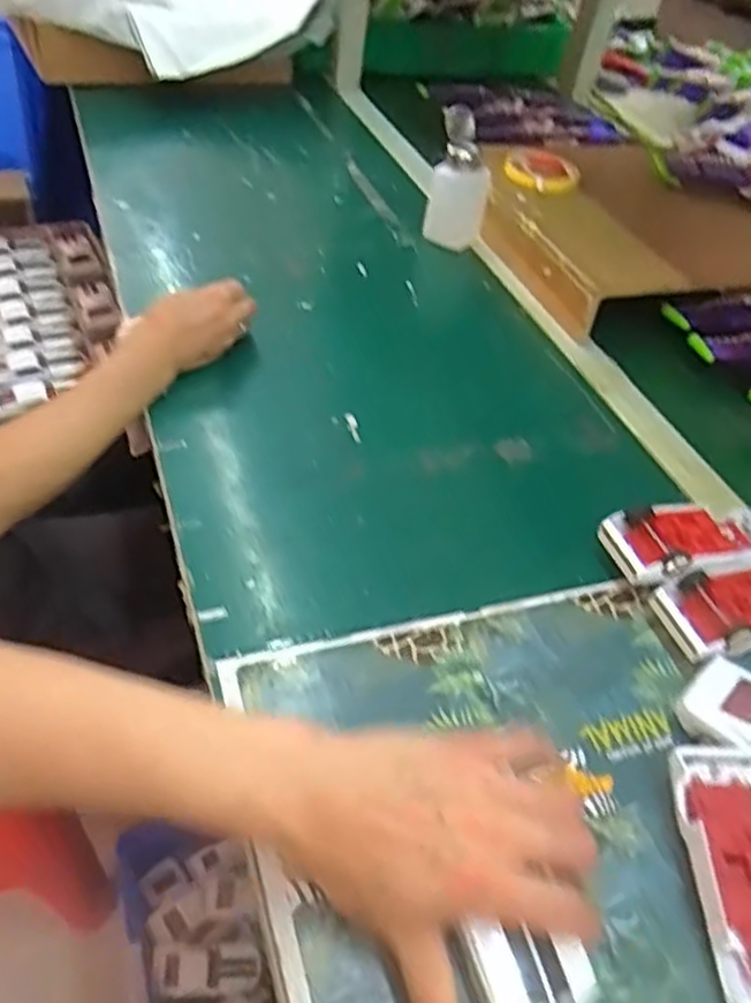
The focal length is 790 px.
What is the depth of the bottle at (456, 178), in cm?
86.5
